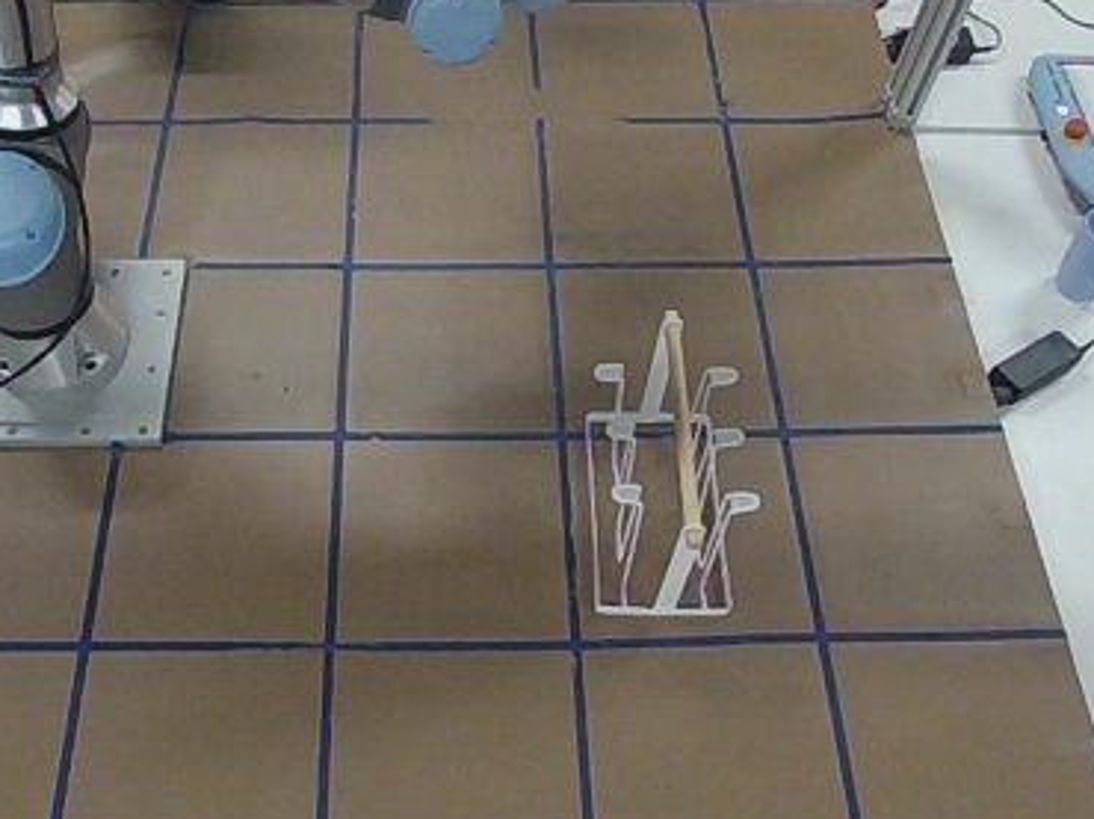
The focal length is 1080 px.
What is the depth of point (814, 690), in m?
1.037
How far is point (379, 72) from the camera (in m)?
1.460
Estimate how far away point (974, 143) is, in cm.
150.2
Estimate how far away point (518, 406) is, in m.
1.198
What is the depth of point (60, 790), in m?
0.997
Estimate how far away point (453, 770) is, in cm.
100.3
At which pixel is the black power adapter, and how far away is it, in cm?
(1006, 379), 126.8 cm
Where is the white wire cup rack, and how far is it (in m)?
(660, 510), 1.132 m
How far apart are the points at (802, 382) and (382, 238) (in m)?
0.522
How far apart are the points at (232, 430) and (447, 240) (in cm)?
35.9
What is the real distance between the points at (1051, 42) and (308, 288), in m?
1.179
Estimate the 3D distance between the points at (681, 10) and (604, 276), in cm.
50.0
